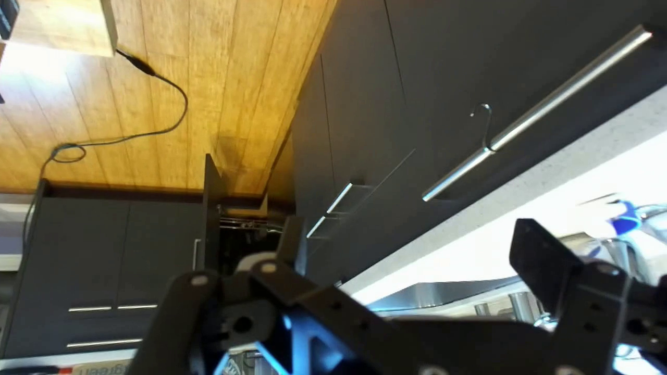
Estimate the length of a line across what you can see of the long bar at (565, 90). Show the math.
Actual span ≈ 34.7 cm
Opposite edges: (422, 198), (646, 30)
Span in the image = √((646 - 422)² + (198 - 30)²) = 280 px
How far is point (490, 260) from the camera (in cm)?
70.4
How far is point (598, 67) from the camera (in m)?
0.361
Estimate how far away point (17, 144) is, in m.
1.704
